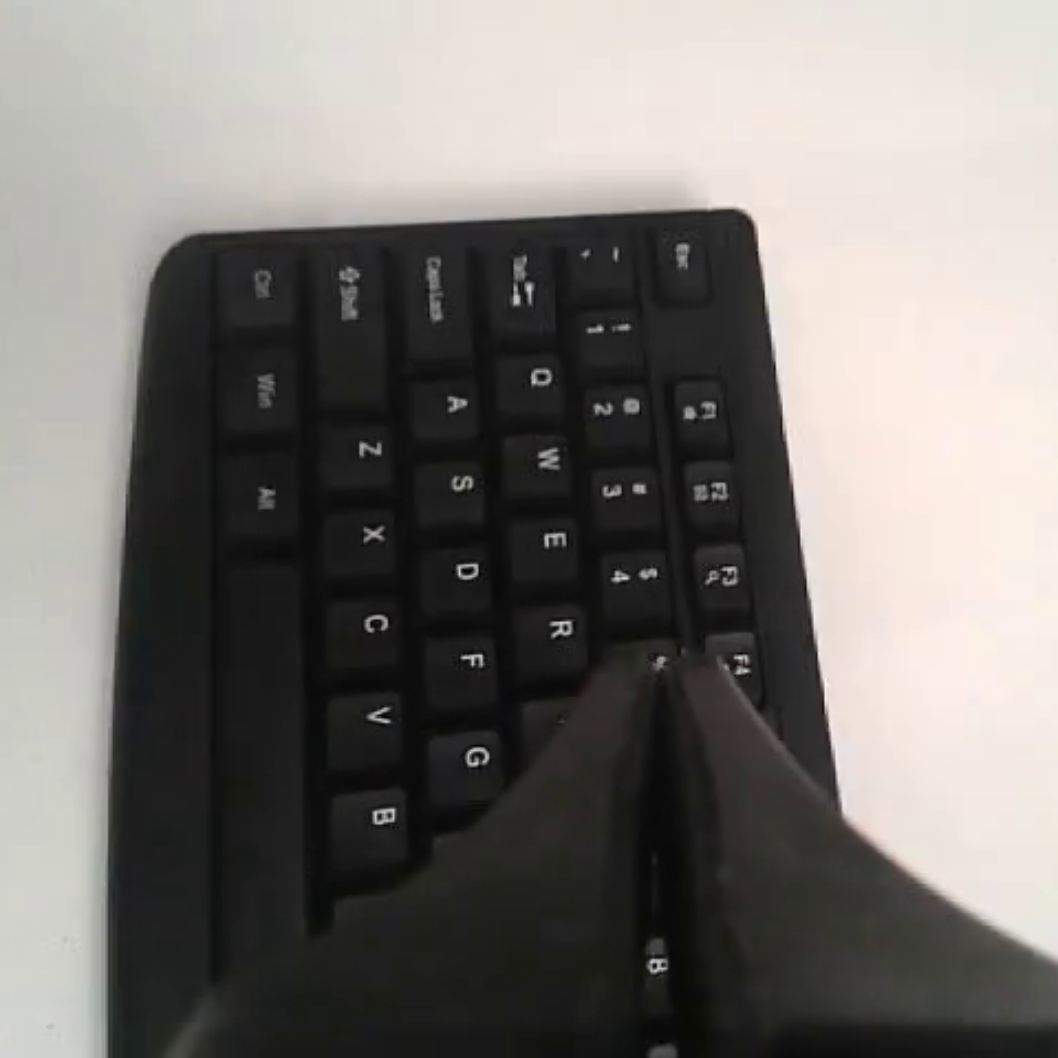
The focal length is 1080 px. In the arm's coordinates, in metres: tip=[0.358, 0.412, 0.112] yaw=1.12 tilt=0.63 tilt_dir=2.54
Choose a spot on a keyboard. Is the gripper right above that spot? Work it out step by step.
Keyboard: at (452, 461)
Spot straight below the gripper: (579, 784)
Offset right in the picture ≈ -0.030 m
Offset up in the picture ≈ 0.067 m
Picture right, in the arm's axes = (cos(yaw), sin(yaw)) = (cos(1.12), sin(1.12)) = (0.436, 0.900)
Picture up, in the arm's axes = (-sin(yaw), cos(yaw)) = (-0.900, 0.436)
Move = offset right · picture right + offset up · picture up = -0.030 · (0.436, 0.900) + 0.067 · (-0.900, 0.436) = (-0.073, 0.002) m
Goal = tip + move = (0.358, 0.412) + (-0.073, 0.002) = (0.285, 0.414) m
Length of the move = √((-0.073)² + 0.002²) = 0.073 m
Lined up (within 0.02 m)? 0.073 ≥ 0.02, so no
